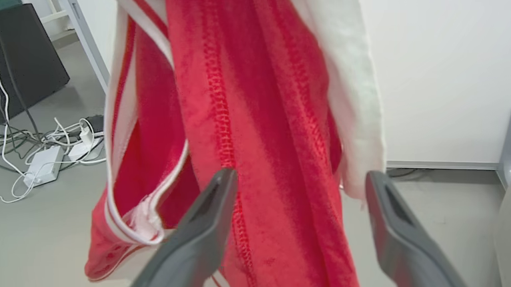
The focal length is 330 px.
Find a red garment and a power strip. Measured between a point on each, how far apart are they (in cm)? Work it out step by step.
Red garment: at (245, 95), depth ≈ 12.1 cm
Power strip: at (43, 169), depth ≈ 109.6 cm
Gap across the image ≈ 87.4 cm
Depth gap = 109.6 - 12.1 = 97.5 cm
Total distance = sqrt(gap across the image^2 + depth gap^2) = sqrt(87.4^2 + 97.5^2) = 130.9 cm
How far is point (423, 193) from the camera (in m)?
0.806
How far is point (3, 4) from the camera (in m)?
1.544
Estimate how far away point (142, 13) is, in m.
0.112
